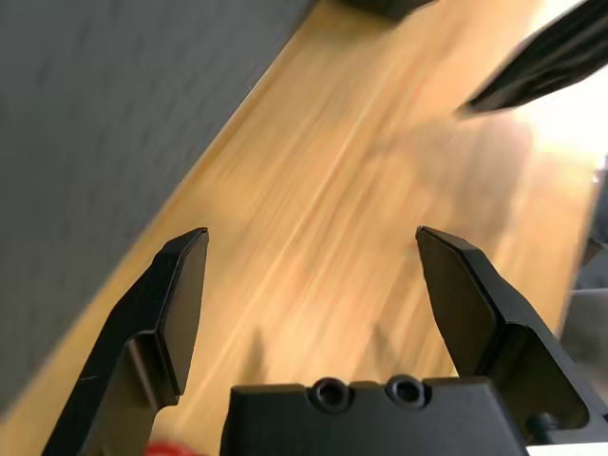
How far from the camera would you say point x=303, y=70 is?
346 mm

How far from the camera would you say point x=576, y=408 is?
66 mm

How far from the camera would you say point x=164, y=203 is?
283 mm

